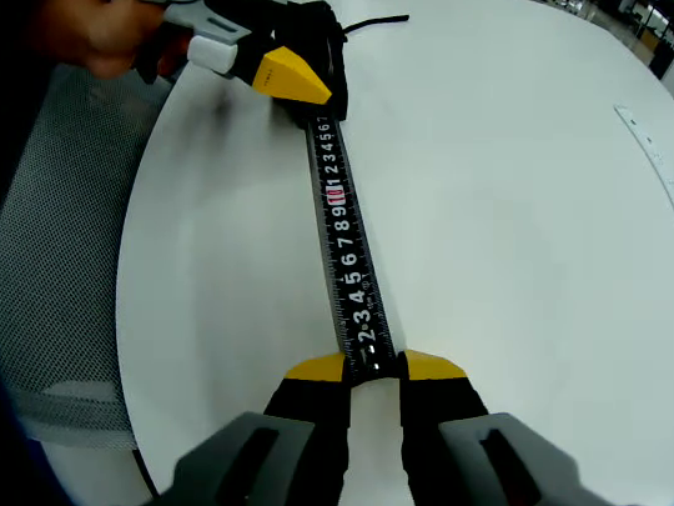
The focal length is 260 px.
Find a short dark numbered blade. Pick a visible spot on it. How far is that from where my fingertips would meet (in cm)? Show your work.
Where the fingertips would meet: at (385, 349), depth ≈ 12.5 cm
Short dark numbered blade: at (357, 307), depth ≈ 11.7 cm
Ahead = object depth − fingertip depth = 11.7 − 12.5 = -0.8 cm
Right of the fingertips ≈ -1.3 cm
Down from the fingertips ≈ -2.6 cm
Straight-line distance = √(ahead² + right² + down²) = √((-0.8)² + (-1.3)² + (-2.6)²) = 3.0 cm
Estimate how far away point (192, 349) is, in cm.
12.3
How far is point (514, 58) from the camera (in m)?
0.238
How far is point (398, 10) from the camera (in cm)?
29.2
